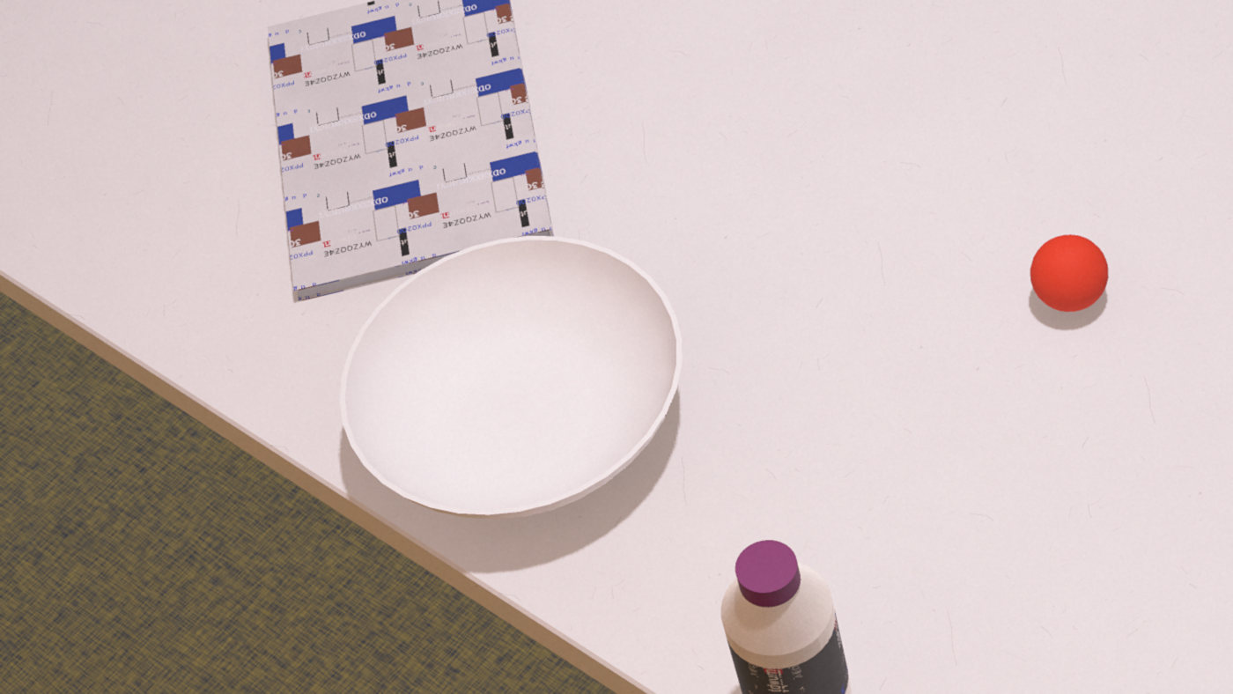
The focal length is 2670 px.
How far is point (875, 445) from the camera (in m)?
1.449
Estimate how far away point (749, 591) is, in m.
1.265
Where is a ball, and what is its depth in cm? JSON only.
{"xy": [1069, 273], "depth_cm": 144.9}
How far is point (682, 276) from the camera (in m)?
1.548
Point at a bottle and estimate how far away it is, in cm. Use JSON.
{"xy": [782, 625], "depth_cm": 127.5}
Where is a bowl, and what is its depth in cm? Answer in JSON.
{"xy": [512, 377], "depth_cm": 151.9}
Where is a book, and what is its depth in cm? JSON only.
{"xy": [402, 138], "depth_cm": 164.3}
